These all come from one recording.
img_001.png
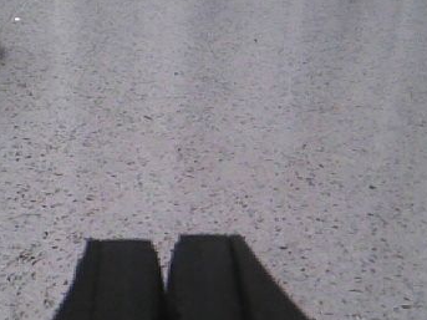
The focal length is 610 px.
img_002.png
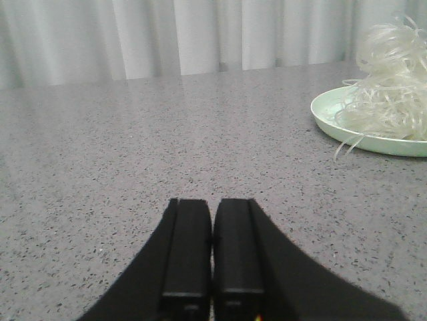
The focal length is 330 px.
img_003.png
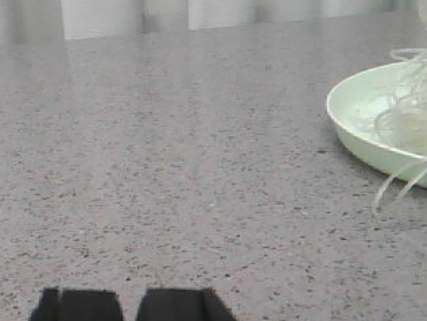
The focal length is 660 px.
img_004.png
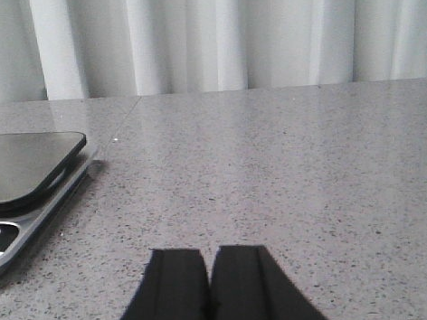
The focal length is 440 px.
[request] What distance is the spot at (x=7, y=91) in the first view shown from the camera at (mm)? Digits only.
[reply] 366
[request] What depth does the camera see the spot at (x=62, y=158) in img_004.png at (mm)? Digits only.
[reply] 372
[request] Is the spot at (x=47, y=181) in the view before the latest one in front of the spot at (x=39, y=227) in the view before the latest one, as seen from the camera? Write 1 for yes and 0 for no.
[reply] 0
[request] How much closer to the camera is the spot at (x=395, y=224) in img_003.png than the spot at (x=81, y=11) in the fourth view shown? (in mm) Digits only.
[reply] 372
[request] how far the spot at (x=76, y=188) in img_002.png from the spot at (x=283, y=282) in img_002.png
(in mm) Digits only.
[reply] 274
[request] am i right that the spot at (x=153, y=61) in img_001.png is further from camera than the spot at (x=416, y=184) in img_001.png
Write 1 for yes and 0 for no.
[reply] 1
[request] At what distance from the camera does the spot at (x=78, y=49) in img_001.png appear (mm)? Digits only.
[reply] 440
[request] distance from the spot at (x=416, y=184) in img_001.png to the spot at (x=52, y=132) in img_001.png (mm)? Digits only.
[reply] 191
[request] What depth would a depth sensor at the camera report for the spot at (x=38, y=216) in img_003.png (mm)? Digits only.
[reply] 325
